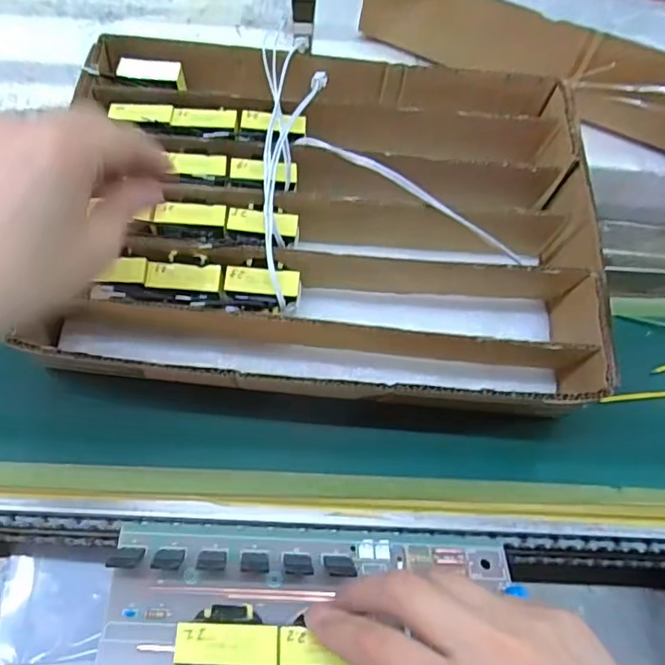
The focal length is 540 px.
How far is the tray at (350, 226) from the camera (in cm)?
36.4
